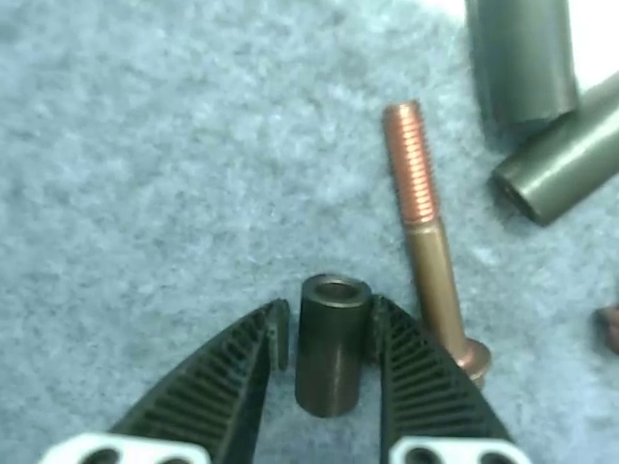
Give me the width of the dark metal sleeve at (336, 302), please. I'd say 0.7 inches.
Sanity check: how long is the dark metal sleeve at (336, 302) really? 1.4 inches, roughly.
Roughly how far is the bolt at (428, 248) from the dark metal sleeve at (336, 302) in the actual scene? About 1.0 inches apart.
